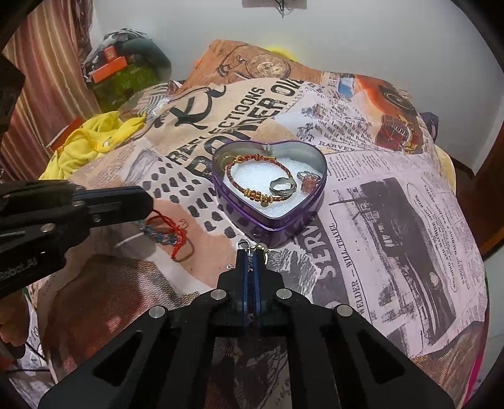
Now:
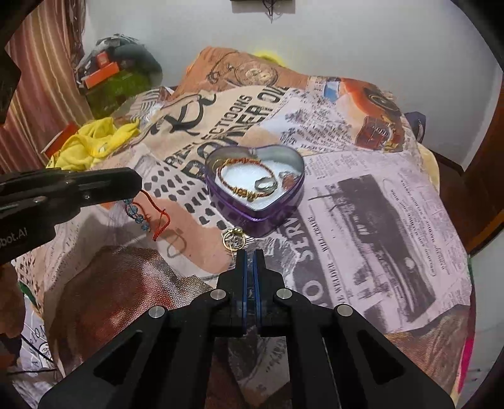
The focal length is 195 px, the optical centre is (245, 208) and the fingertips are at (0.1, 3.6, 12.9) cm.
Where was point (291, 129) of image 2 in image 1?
[309, 124]
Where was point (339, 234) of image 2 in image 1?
[364, 246]
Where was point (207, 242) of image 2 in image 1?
[213, 253]
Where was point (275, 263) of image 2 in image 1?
[292, 280]
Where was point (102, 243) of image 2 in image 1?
[93, 251]
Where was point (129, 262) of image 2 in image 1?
[123, 275]
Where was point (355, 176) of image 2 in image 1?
[378, 179]
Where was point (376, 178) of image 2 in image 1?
[400, 181]
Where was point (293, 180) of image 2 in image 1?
[314, 182]
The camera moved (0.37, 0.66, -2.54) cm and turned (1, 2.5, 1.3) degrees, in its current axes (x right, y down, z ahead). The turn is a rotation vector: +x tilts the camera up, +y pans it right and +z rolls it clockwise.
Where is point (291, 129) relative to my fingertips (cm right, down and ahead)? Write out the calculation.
In image 1: (309, 124)
Lens distortion: too large to triangulate
Depth ≈ 25.0 cm
Right of the camera ≈ 6.4 cm
Down from the camera ≈ -11.0 cm
From the fingertips = (right, down, depth) − fingertips = (6.4, -11.0, 25.0) − (0.1, 3.6, 12.9) = (6.3, -14.6, 12.1) cm
Would the fingertips close on that exact spot? no
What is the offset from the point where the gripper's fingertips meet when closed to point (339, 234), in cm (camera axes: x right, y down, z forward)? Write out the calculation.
In image 1: (364, 246)
Lens distortion: too large to triangulate
Depth ≈ 15.8 cm
Right of the camera ≈ 8.3 cm
Down from the camera ≈ 2.3 cm
From the fingertips = (right, down, depth) − fingertips = (8.3, 2.3, 15.8) − (0.1, 3.6, 12.9) = (8.2, -1.3, 2.9) cm
Would the fingertips close on that exact spot? no
